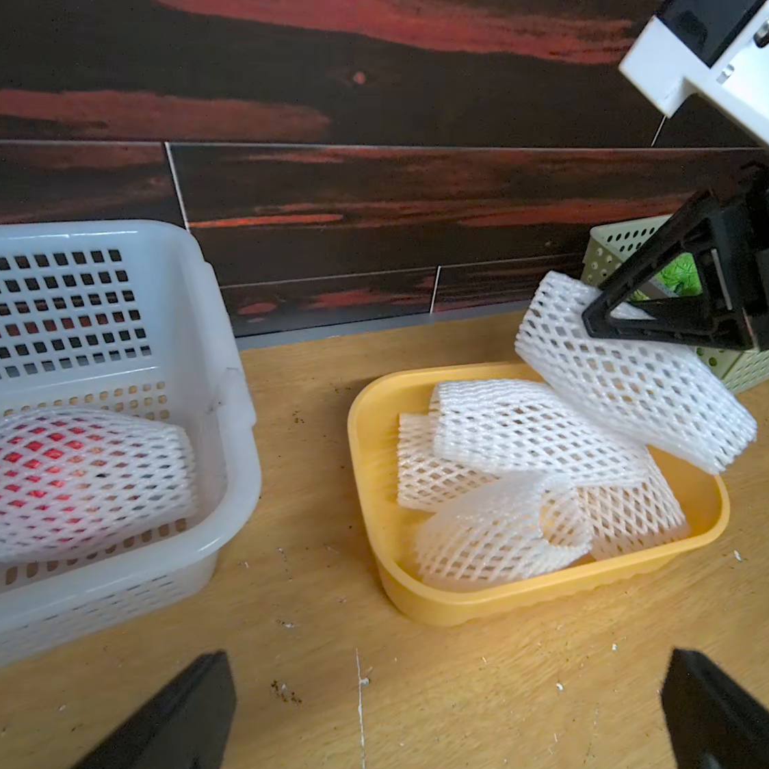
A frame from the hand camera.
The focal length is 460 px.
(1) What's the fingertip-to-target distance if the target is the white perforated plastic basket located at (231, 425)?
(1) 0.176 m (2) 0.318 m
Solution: 1
